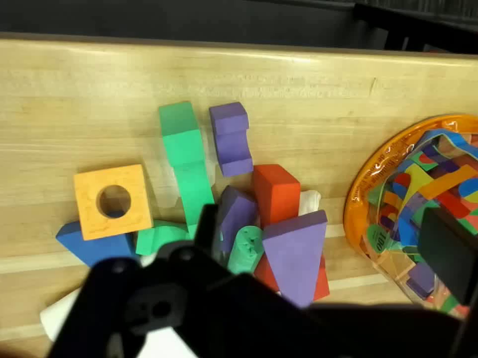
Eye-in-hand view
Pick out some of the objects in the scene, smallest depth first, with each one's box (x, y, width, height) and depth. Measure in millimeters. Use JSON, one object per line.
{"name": "green wooden block", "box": [159, 102, 46, 65], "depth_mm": 344}
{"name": "purple curved block", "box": [210, 102, 43, 75], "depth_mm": 385}
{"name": "purple wedge block", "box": [263, 210, 64, 97], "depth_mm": 397}
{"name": "yellow square block", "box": [74, 165, 79, 75], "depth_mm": 404}
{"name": "green wooden block", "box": [228, 226, 36, 48], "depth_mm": 421}
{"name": "red wooden block", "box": [252, 165, 48, 63], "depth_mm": 421}
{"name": "green wooden block", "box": [174, 162, 41, 76], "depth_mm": 422}
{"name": "green wooden block", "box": [136, 220, 55, 35], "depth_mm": 450}
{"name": "red wooden block", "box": [314, 255, 16, 46], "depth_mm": 586}

